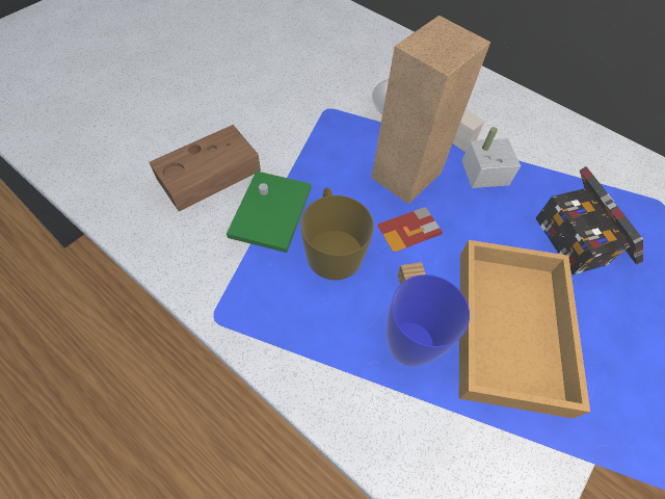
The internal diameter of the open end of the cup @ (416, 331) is 0.082 meters.
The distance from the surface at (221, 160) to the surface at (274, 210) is 0.113 meters.
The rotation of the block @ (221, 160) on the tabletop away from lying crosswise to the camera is 36°.
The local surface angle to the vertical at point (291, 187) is 90°.
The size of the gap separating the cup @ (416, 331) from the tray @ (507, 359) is 0.026 meters.
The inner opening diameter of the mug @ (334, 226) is 0.092 meters.
